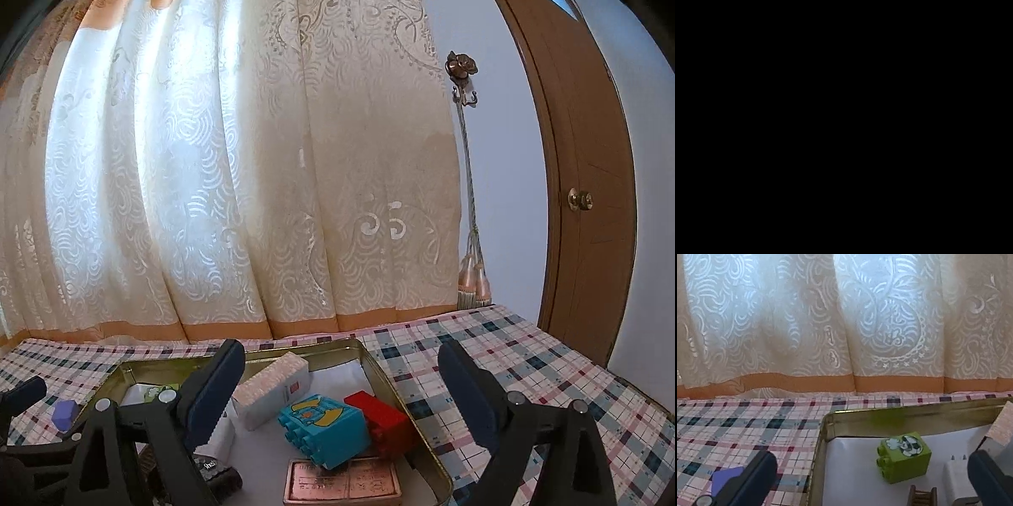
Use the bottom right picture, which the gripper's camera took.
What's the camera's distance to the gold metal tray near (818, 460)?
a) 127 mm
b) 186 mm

b)

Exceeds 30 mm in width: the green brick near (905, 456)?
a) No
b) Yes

b)

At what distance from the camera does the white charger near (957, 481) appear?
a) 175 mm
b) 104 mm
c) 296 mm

a)

